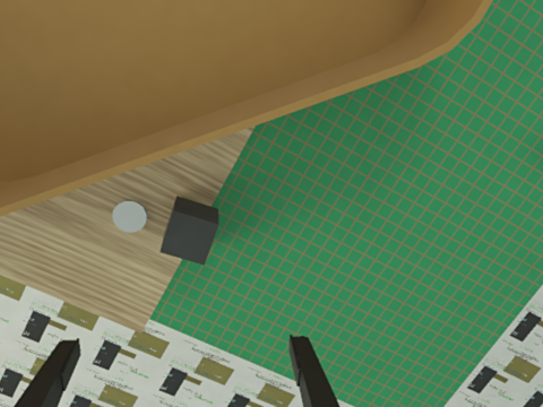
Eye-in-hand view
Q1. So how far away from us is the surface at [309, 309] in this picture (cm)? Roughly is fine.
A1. 30 centimeters

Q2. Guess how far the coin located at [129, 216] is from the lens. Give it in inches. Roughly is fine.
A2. 11 inches

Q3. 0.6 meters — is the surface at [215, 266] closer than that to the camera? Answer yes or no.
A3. yes

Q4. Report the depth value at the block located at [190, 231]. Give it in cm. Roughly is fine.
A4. 25 centimeters

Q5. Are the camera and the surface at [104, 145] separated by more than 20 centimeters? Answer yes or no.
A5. yes

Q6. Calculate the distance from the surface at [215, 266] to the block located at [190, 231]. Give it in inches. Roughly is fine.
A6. 2 inches

